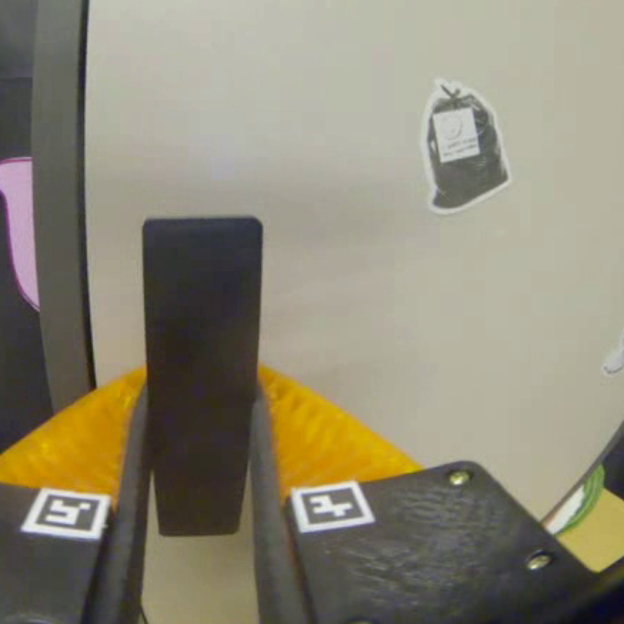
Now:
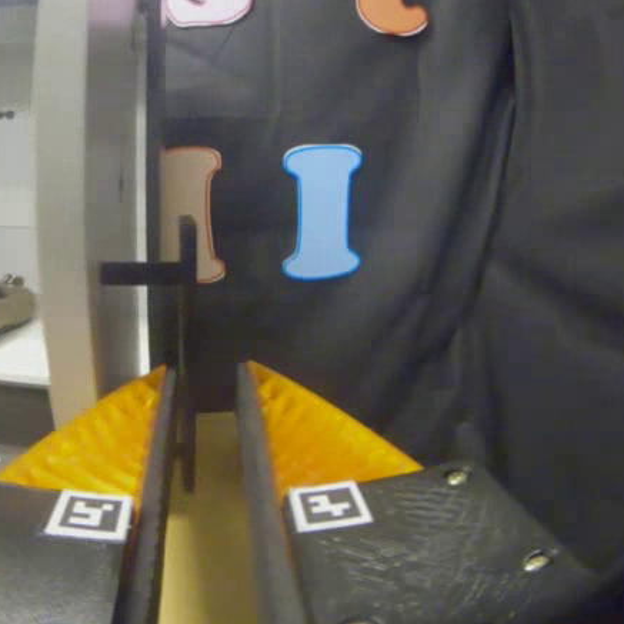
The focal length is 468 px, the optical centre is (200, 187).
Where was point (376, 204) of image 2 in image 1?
hidden
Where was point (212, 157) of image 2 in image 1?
hidden
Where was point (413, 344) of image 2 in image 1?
hidden
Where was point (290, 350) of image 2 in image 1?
hidden
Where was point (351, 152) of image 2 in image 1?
hidden
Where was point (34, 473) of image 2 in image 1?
on the gripper
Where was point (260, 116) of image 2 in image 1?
hidden
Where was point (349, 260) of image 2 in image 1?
hidden
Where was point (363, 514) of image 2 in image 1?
on the gripper
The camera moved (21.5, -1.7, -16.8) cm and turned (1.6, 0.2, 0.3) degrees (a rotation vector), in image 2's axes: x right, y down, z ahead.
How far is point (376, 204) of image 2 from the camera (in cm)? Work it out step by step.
Same point in image 1: hidden, so can't triangulate
Depth by eye: about 85.7 cm
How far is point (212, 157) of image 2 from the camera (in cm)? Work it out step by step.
Same point in image 1: hidden, so can't triangulate
Depth by eye: about 85.7 cm
